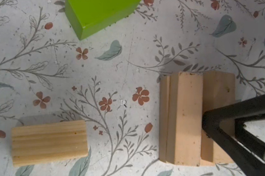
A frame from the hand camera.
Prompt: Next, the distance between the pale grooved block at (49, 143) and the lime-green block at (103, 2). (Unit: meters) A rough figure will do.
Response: ~0.12m

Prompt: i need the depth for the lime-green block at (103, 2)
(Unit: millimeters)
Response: Its depth is about 181mm.

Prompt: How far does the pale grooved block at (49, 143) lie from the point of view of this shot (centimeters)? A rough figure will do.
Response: 18cm.

